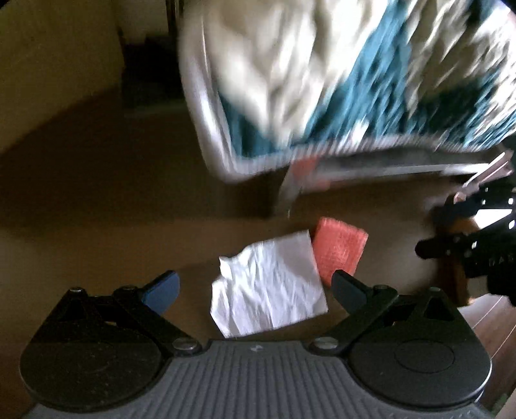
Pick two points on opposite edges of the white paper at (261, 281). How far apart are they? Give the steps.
Actual size ≈ 13.6 cm
Edge pixels: (252, 244), (274, 328)
Size in pixels = sqrt((274 - 252)^2 + (328 - 244)^2) = 87 px
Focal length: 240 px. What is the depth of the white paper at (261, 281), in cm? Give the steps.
Depth = focal length * actual size / size in pixels = 240 * 13.6 / 87 = 37.5 cm
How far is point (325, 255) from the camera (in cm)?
38.4
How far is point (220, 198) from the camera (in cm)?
40.3
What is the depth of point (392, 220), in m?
0.430
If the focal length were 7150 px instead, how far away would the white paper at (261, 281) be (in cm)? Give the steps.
Depth = focal length * actual size / size in pixels = 7150 * 13.6 / 87 = 1117.7 cm
